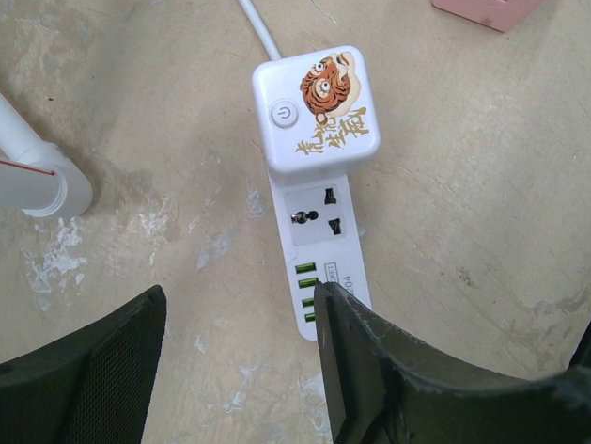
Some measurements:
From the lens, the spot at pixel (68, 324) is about 27.8 centimetres away.
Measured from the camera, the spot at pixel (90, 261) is 27.9 centimetres away.
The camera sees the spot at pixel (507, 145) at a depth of 29.3 centimetres.
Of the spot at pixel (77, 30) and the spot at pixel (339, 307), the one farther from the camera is the spot at pixel (77, 30).
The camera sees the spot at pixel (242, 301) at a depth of 28.4 centimetres.
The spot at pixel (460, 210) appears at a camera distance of 29.2 centimetres.
